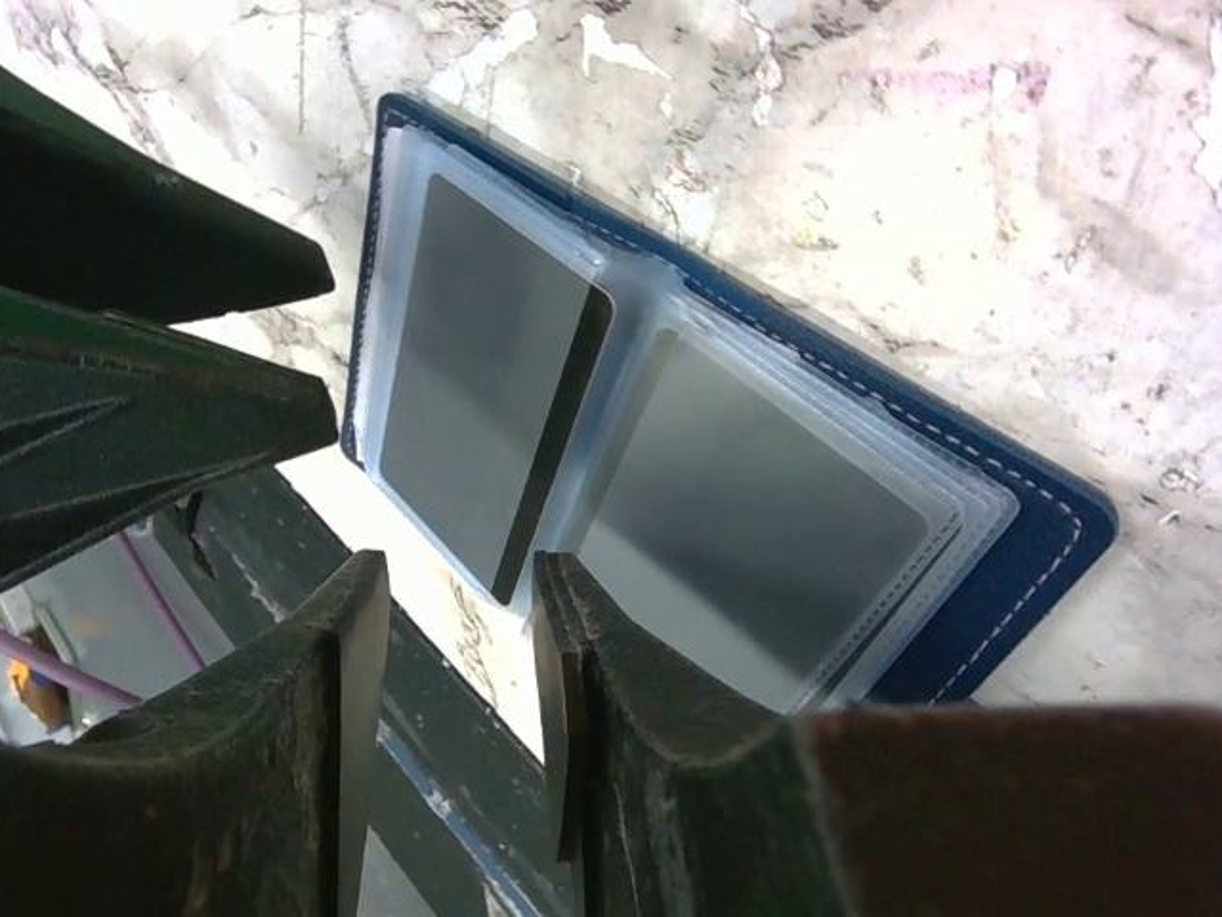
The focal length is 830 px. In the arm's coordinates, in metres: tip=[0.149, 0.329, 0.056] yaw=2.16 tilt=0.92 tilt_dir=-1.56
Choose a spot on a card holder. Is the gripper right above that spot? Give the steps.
Card holder: pixel (610, 411)
Going straight down, the gripper lands at: (580, 510)
Offset right in the picture ≈ 0.006 m
Offset up in the picture ≈ 0.023 m
Picture right, in the arm's axes = (cos(yaw), sin(yaw)) = (cos(2.16), sin(2.16)) = (-0.556, 0.831)
Picture up, in the arm's axes = (-sin(yaw), cos(yaw)) = (-0.831, -0.556)
Move = offset right × picture right + offset up × picture up = 0.006 × (-0.556, 0.831) + 0.023 × (-0.831, -0.556) = (-0.022, -0.008) m
Target = tip + move = (0.149, 0.329) + (-0.022, -0.008) = (0.127, 0.321) m
Length of the move = √((-0.022)² + (-0.008)²) = 0.023 m
Lined up (within 0.02 m)? 0.023 ≥ 0.02, so no
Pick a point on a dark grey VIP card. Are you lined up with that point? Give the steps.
Dark grey VIP card: pixel (508, 316)
Going straight down, the gripper lands at: (580, 510)
Offset right in the picture ≈ -0.020 m
Offset up in the picture ≈ 0.037 m
Picture right, in the arm's axes = (cos(yaw), sin(yaw)) = (cos(2.16), sin(2.16)) = (-0.556, 0.831)
Picture up, in the arm's axes = (-sin(yaw), cos(yaw)) = (-0.831, -0.556)
Move = offset right × picture right + offset up × picture up = -0.020 × (-0.556, 0.831) + 0.037 × (-0.831, -0.556) = (-0.020, -0.037) m
Target = tip + move = (0.149, 0.329) + (-0.020, -0.037) = (0.129, 0.292) m
Length of the move = √((-0.020)² + (-0.037)²) = 0.042 m
Lined up (within 0.02 m)? 0.042 ≥ 0.02, so no
